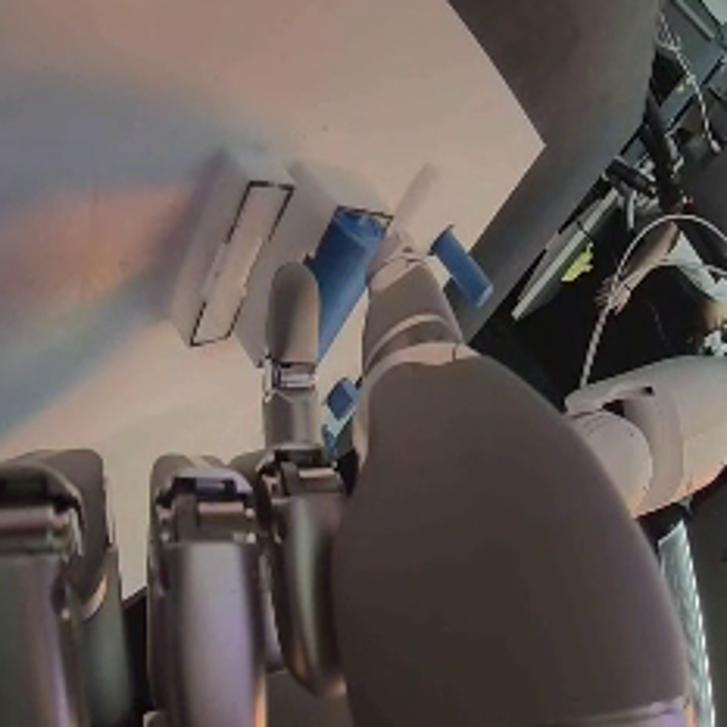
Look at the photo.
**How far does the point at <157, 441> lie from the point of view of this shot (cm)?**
18.6 cm.

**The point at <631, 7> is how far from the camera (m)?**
0.237 m.

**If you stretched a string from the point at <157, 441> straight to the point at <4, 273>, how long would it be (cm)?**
11.8 cm.

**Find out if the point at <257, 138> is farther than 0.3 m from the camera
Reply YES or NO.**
NO.

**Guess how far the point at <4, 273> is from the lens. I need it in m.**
0.079 m.

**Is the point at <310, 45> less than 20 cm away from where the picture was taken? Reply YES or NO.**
YES.

